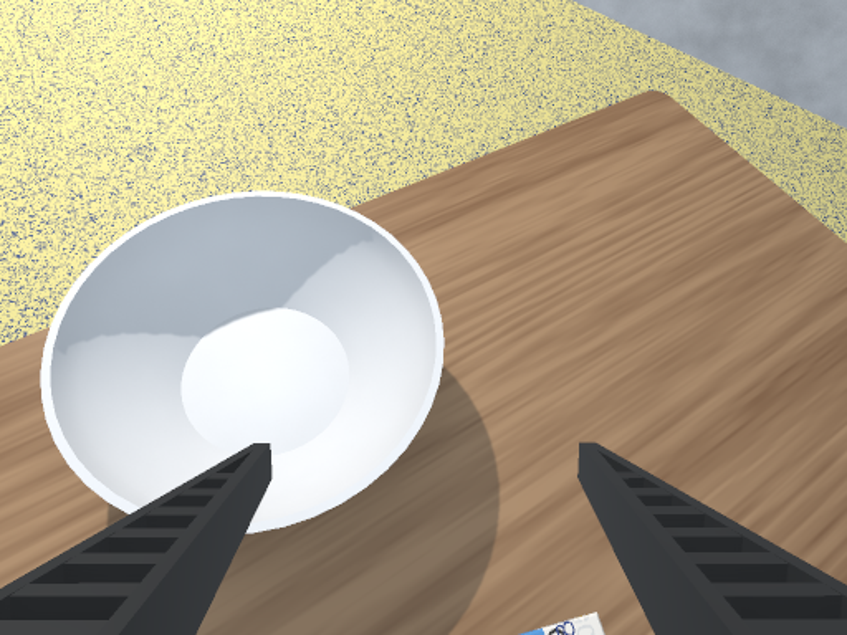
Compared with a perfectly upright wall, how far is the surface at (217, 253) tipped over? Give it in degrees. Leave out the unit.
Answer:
43
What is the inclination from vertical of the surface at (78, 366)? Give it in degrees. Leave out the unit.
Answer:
33
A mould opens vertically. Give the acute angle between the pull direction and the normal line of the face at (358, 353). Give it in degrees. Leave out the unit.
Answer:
38
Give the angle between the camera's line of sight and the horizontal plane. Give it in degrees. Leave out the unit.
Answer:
58
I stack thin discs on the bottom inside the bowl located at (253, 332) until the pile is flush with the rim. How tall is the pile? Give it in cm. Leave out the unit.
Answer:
3.6
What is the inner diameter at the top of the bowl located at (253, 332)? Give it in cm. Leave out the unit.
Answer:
13.2
